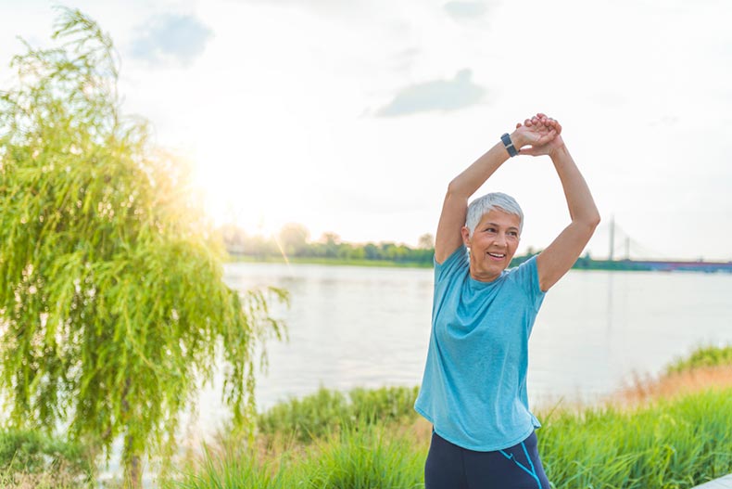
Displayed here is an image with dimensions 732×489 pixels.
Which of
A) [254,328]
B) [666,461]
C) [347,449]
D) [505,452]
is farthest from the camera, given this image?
[254,328]

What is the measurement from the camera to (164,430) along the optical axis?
19.0ft

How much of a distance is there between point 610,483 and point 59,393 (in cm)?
479

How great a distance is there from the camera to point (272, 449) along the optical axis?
21.0 ft

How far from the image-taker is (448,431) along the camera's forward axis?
7.18 feet

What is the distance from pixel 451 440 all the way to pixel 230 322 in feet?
13.3

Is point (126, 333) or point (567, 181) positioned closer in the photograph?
point (567, 181)

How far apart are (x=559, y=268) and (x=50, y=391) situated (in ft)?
17.2

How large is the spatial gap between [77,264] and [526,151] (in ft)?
13.7

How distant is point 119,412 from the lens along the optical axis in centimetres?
555

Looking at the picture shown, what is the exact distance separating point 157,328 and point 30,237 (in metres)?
1.30

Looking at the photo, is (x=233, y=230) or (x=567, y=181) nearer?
(x=567, y=181)

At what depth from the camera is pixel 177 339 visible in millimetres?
5664

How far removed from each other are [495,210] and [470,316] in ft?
1.22

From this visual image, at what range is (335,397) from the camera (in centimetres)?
980

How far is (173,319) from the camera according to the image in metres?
5.65

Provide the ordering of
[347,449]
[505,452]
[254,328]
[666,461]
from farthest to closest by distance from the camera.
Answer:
[254,328] > [666,461] > [347,449] > [505,452]

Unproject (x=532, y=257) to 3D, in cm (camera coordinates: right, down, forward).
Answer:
(57, 4, 217)

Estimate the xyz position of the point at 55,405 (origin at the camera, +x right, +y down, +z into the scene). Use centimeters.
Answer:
(-288, 148, 585)

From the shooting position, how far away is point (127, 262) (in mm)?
5316

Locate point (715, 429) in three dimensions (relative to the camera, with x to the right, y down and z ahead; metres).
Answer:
(2.91, 1.53, 5.25)

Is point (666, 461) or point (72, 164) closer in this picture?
point (666, 461)

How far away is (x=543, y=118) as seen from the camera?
2.23m
